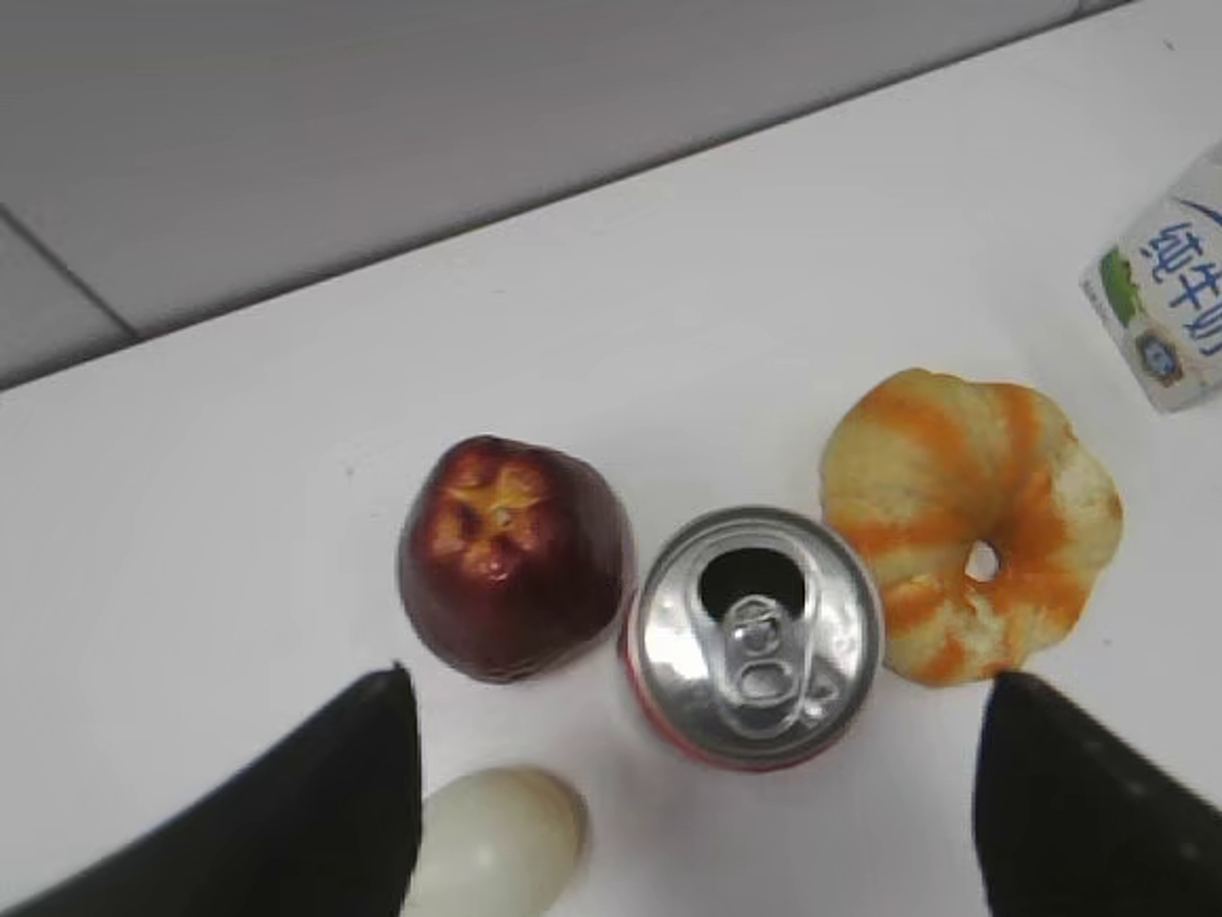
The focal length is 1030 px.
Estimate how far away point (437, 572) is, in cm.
28.8
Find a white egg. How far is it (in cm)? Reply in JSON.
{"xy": [496, 854], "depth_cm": 29.2}
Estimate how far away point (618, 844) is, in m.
0.336
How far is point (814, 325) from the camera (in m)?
0.394
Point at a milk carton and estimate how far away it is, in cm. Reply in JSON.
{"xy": [1212, 262], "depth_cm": 33.8}
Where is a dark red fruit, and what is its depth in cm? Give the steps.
Pixel: (510, 553)
Edge pixels: (477, 679), (553, 451)
Size in pixels = sqrt((553 - 477)^2 + (679 - 451)^2) = 240 px
Actual size ≈ 7.3 cm
Depth = focal length * actual size / size in pixels = 1030 * 7.3 / 240 = 31.3 cm
